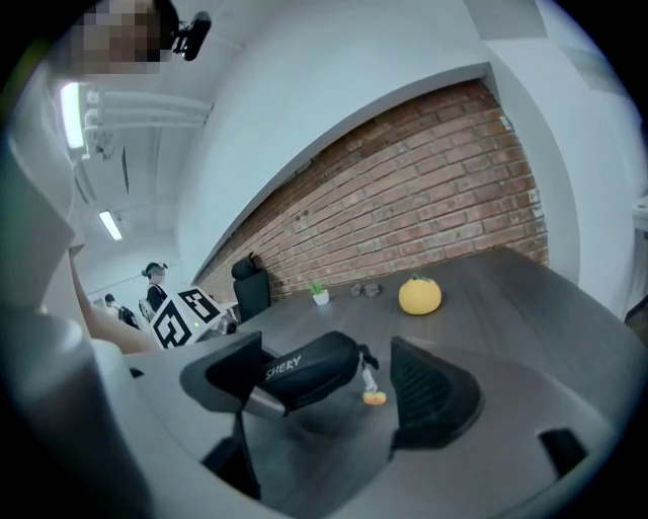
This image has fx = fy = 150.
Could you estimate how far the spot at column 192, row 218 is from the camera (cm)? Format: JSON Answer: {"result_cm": 168.7}
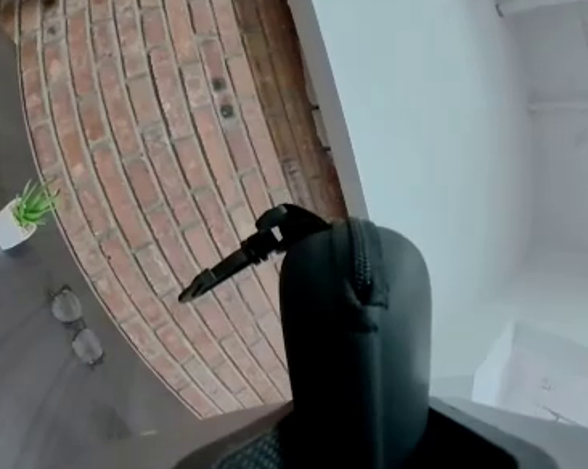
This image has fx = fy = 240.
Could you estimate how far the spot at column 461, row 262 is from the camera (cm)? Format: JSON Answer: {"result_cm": 85.6}
